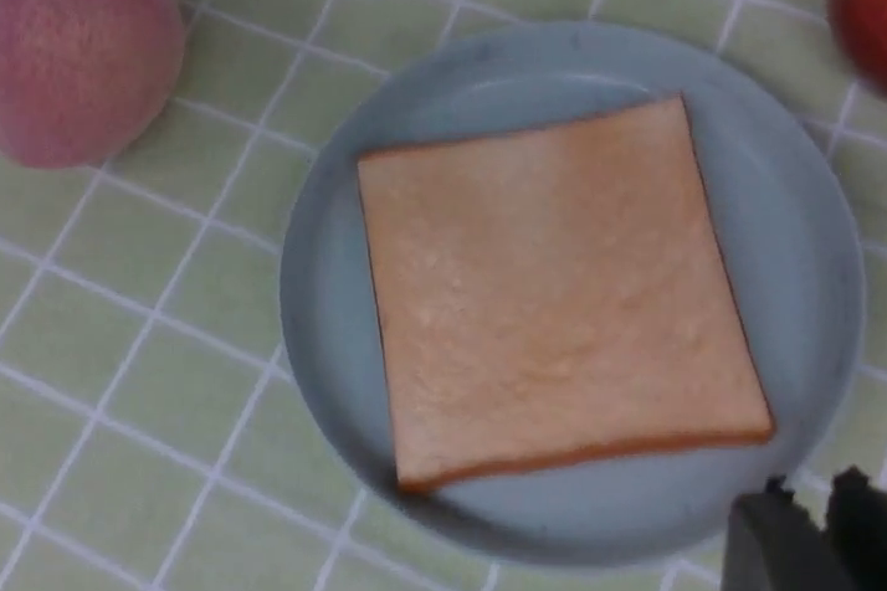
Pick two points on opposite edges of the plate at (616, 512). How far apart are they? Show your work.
Actual size ≈ 18.7 cm
Opposite edges: (351, 471), (789, 113)
Size in the image = √((789 - 351)² + (471 - 113)²) = 566 px
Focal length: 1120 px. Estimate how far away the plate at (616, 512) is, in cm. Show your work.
Distance from the camera = focal length × actual size / size in the image = 1120 × 18.7 / 566 = 37.0 cm
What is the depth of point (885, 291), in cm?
36.7
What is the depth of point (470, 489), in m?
0.36
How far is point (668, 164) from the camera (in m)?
0.36
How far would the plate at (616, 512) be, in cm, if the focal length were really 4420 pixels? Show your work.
Distance from the camera = focal length × actual size / size in the image = 4420 × 18.7 / 566 = 146.0 cm
